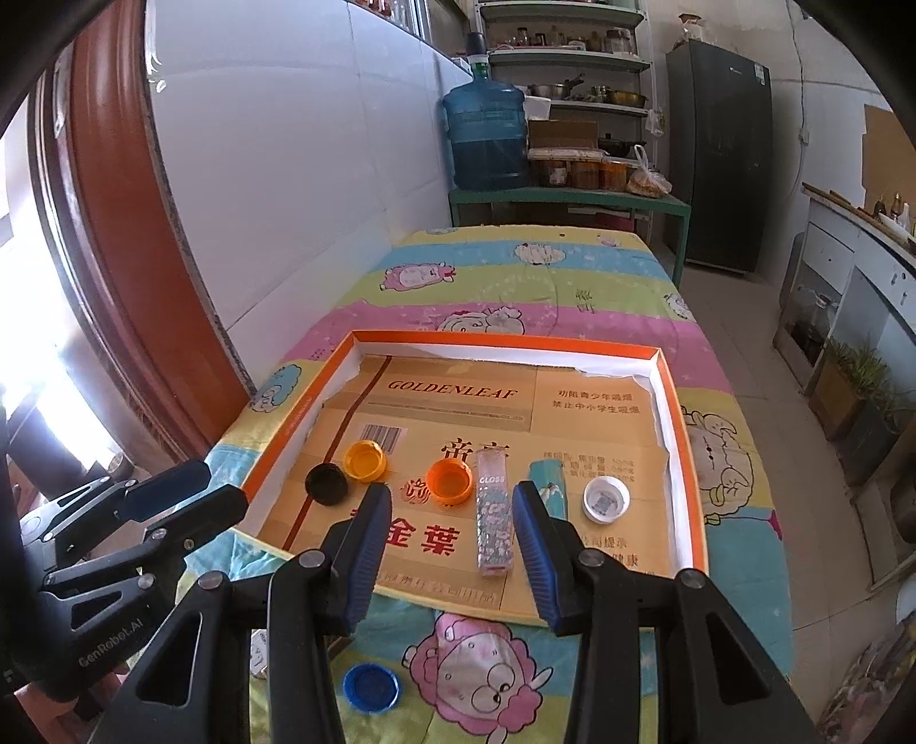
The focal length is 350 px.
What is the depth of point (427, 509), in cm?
22.5
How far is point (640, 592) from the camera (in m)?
0.07
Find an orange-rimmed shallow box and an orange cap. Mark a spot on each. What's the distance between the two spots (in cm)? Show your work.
Orange-rimmed shallow box: pixel (592, 429), depth ≈ 25.5 cm
Orange cap: pixel (451, 481), depth ≈ 23.3 cm
Offset across the image ≈ 11.2 cm
Depth offset = 25.5 - 23.3 = 2.2 cm
Straight-line distance = √(offset across the image² + depth offset²) = √(11.2² + 2.2²) = 11.4 cm
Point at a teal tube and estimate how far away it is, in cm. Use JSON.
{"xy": [547, 473], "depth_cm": 21.8}
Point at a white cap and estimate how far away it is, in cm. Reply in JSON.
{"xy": [605, 499], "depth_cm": 20.2}
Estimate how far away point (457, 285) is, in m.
0.47
